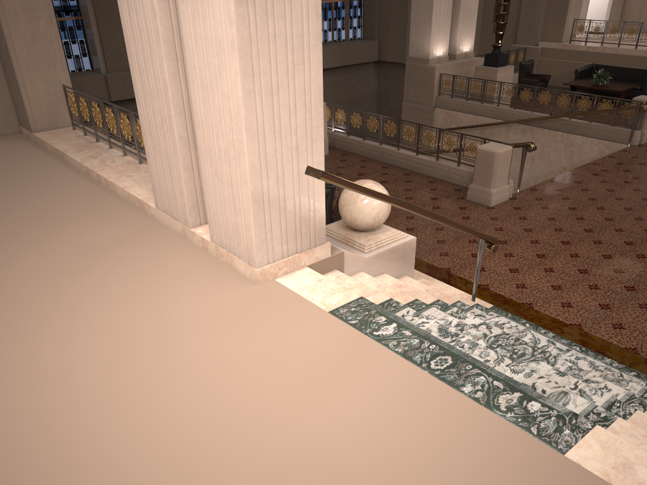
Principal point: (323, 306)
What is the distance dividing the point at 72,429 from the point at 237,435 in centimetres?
90

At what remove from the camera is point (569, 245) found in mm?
7025

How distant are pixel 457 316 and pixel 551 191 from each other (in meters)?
5.16

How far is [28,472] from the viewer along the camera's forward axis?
107 inches

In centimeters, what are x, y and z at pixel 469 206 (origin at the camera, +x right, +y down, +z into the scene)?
(215, -148, 823)

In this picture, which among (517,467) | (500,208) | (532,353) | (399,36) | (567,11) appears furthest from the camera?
(399,36)

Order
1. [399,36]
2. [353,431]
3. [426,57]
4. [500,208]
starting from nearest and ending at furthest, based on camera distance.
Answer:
[353,431] < [500,208] < [426,57] < [399,36]

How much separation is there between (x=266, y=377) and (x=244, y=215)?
4.56 ft

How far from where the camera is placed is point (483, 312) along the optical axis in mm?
4868

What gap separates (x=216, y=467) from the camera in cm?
273

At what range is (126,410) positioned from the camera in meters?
3.10

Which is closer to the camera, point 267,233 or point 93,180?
point 267,233

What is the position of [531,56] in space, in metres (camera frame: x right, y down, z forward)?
(6.08, -7.31, 16.27)

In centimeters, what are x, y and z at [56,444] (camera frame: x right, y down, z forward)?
(-138, 72, 289)

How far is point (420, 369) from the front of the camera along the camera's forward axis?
336 centimetres

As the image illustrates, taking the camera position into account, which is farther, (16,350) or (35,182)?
(35,182)

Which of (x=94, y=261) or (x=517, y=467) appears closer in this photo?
(x=517, y=467)

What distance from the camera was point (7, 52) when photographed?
7603 mm

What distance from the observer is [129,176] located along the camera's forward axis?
20.5ft

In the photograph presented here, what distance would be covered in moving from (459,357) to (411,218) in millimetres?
4686

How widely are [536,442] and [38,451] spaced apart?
254 centimetres

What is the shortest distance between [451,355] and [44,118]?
734cm

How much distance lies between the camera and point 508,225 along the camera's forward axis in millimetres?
7601
